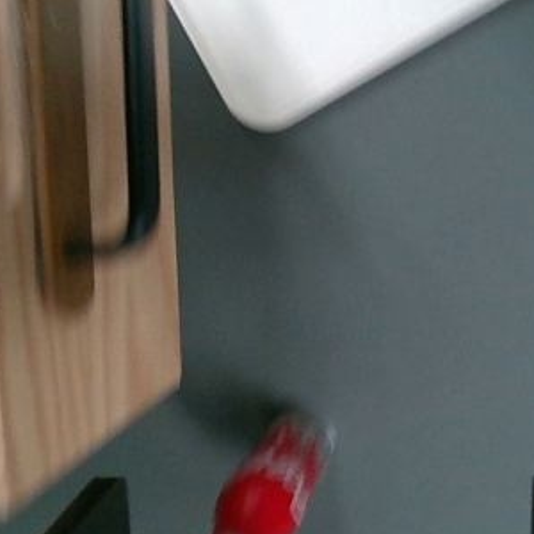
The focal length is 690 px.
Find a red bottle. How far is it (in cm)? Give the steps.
Location: (260, 504)
Edges: (221, 496), (294, 533)
Size in pixels = √((294 − 221)² + (533 − 496)²) = 82 px
Physical size ≈ 4.8 cm
Distance from the camera = focal length × physical size / size in pixels = 690 × 4.8 / 82 = 40.4 cm
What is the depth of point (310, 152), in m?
0.497
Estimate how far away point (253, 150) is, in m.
0.503
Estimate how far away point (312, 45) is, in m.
0.484
